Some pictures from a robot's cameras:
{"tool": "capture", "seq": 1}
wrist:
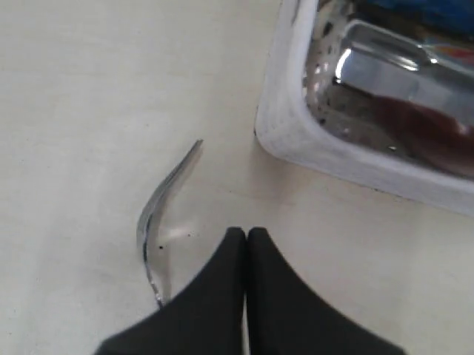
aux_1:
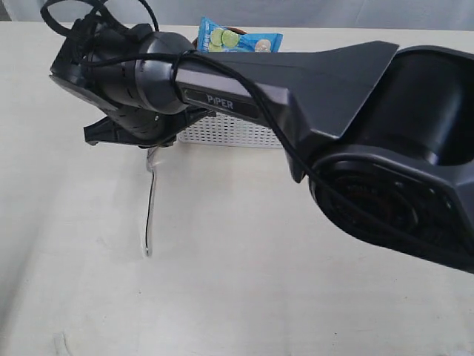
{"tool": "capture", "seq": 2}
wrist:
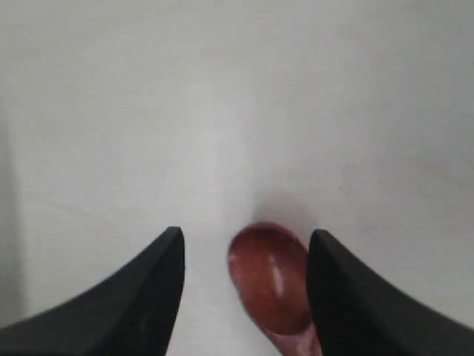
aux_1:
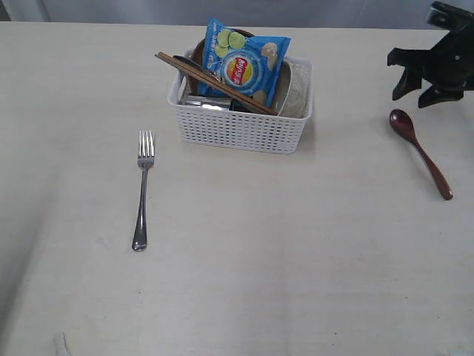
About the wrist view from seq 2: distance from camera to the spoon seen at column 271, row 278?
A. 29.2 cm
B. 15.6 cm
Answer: B
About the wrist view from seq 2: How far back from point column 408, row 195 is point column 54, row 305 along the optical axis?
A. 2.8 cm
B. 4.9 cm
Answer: B
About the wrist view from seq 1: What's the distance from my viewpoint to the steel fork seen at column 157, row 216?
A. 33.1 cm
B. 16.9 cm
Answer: B
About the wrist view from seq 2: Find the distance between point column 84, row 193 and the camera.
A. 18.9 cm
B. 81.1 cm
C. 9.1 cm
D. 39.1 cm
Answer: A
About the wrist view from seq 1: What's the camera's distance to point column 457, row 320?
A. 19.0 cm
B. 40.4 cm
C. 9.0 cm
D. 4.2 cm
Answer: A
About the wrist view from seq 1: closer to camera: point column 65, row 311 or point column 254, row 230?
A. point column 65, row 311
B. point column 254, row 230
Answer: B
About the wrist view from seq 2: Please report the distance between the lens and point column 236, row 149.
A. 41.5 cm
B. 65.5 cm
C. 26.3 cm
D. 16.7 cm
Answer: D
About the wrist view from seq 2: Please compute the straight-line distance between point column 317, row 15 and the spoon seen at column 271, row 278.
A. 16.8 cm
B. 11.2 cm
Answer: B
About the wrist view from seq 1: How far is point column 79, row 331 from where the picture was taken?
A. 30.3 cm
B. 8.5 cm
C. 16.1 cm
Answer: C
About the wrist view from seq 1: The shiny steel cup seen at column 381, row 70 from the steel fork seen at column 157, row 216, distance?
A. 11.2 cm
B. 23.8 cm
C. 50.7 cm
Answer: A
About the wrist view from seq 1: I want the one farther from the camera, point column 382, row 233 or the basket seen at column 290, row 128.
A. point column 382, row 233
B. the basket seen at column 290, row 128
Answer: A
